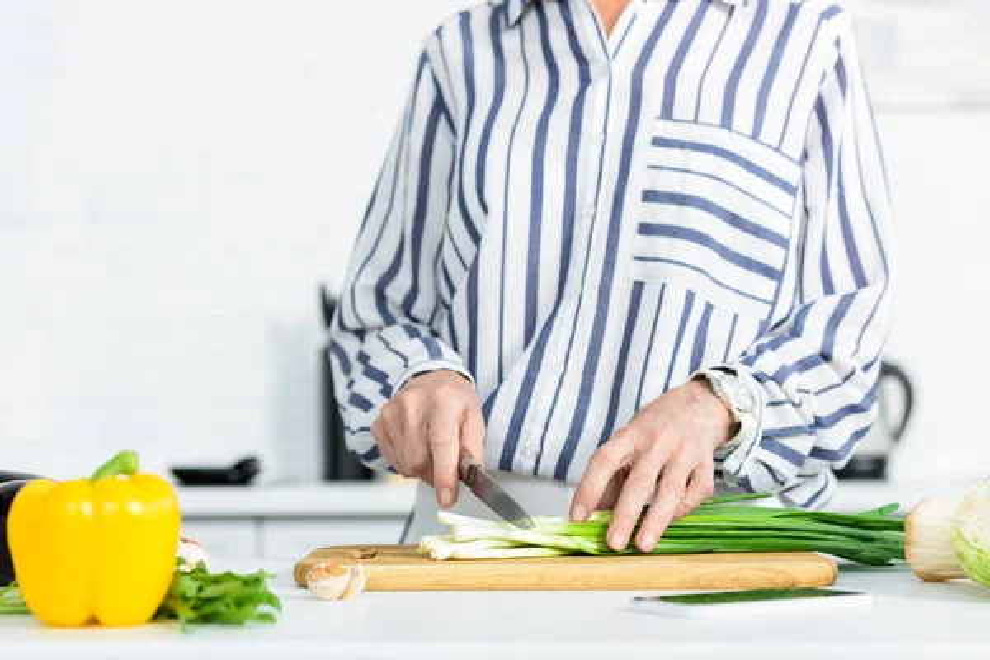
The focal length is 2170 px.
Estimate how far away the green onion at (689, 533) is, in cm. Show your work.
Edge pixels: (442, 524), (903, 530)
True span ≈ 31.4 cm
Span in pixels = sqrt((903 - 442)^2 + (530 - 524)^2) = 461 px
Distance = focal length * true span / span in pixels = 2170 * 31.4 / 461 = 147.8 cm
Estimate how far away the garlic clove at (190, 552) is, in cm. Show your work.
Edge pixels: (187, 537), (187, 571)
True span ≈ 2.2 cm
Span in pixels = 571 - 537 = 34 px
Distance = focal length * true span / span in pixels = 2170 * 2.2 / 34 = 140.4 cm
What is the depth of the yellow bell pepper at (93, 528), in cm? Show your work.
Edge pixels: (6, 536), (179, 536)
True span ≈ 9.8 cm
Span in pixels = 179 - 6 = 173 px
Distance = focal length * true span / span in pixels = 2170 * 9.8 / 173 = 122.9 cm
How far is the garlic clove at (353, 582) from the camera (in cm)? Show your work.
Edge pixels: (361, 563), (348, 599)
True span ≈ 2.4 cm
Span in pixels = sqrt((361 - 348)^2 + (599 - 563)^2) = 38 px
Distance = focal length * true span / span in pixels = 2170 * 2.4 / 38 = 137.1 cm
